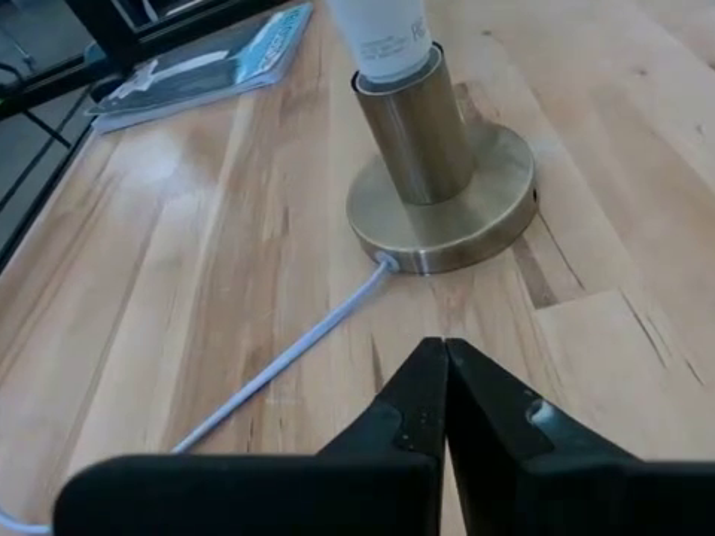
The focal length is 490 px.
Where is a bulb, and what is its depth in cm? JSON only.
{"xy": [382, 24], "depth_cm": 16.3}
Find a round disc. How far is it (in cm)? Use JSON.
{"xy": [444, 235], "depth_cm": 20.0}
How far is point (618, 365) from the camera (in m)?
0.147
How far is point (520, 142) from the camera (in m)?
0.223
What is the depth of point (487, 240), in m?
0.196
